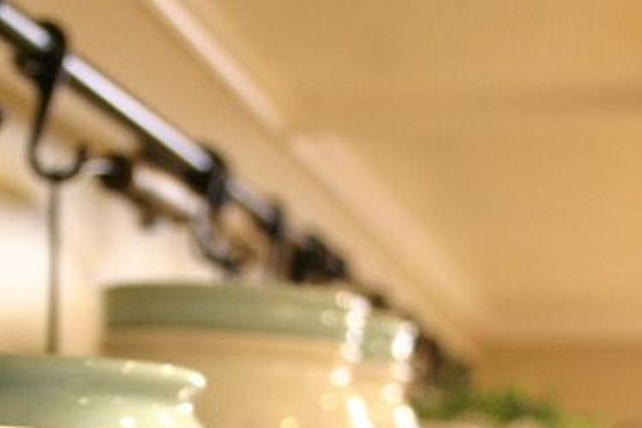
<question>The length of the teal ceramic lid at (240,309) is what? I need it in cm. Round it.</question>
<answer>Taking its longest dimension, the teal ceramic lid at (240,309) measures about 10 cm.</answer>
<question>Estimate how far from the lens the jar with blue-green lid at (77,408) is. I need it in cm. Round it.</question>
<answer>Looking through the camera, the jar with blue-green lid at (77,408) is about 73 cm away.</answer>
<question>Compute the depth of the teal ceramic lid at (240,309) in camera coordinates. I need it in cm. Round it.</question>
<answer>The teal ceramic lid at (240,309) appears at a camera distance of 101 cm.</answer>
